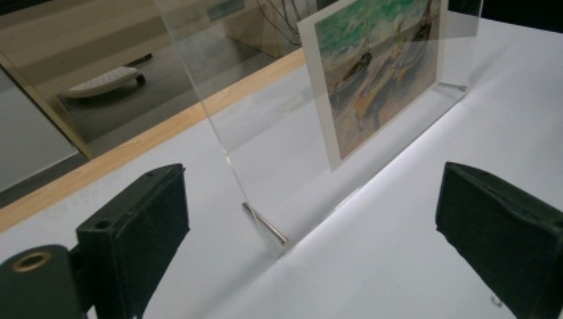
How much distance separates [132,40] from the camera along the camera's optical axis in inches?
47.96

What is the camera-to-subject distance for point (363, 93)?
24.4cm

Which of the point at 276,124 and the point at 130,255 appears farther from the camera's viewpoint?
the point at 276,124

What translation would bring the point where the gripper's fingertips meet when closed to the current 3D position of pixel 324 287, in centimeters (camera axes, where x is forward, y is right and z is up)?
(12.2, 2.5, -9.7)

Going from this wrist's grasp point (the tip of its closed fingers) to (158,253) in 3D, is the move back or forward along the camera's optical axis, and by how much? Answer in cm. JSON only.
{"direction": "back", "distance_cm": 3.9}

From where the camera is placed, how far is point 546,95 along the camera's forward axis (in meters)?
0.36

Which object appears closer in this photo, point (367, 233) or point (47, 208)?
point (367, 233)

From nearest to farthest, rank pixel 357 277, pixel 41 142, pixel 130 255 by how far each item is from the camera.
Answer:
pixel 130 255
pixel 357 277
pixel 41 142

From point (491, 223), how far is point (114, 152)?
17.40 inches

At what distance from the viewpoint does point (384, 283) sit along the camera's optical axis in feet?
0.76

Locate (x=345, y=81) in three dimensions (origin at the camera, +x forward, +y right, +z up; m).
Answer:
(0.225, 0.050, 0.061)

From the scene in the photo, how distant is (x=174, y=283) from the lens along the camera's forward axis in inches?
9.99

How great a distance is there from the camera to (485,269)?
7.6cm

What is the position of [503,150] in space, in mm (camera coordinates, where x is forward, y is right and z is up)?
(306, 237, 9)

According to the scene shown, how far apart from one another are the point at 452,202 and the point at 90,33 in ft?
4.55

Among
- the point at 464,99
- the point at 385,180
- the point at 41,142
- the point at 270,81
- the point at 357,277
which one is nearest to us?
the point at 270,81

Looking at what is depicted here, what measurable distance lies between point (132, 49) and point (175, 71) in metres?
0.56

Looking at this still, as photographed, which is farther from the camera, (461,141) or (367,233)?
(461,141)

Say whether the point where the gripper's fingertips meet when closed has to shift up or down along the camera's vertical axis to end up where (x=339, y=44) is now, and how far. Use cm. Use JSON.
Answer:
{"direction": "up", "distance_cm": 8.9}

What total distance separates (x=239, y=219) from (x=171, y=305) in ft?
0.31

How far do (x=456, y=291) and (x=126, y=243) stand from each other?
24.6 centimetres

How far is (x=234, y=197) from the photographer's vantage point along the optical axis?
12.23 inches

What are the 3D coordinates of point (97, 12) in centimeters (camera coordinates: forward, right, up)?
(108.8, -70.2, 55.9)

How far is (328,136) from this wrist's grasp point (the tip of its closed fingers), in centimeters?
13.5

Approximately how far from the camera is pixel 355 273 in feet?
0.79

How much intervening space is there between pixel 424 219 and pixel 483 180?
20.6 centimetres

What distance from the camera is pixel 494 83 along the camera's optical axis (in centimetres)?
38.6
